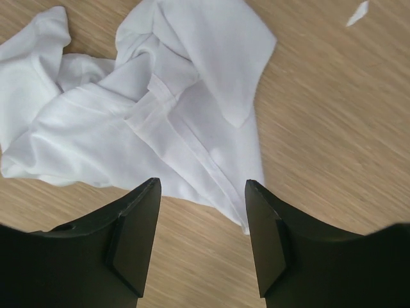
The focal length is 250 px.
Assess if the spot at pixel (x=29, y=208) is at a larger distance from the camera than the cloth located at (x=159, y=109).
yes
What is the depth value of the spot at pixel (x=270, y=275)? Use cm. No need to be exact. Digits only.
9
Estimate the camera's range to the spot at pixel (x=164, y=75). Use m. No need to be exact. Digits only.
0.23
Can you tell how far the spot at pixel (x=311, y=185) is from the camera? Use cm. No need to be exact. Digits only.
32
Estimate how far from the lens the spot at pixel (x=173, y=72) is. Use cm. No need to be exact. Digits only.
24
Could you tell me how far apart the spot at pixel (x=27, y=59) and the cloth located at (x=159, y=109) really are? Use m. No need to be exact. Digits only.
0.12
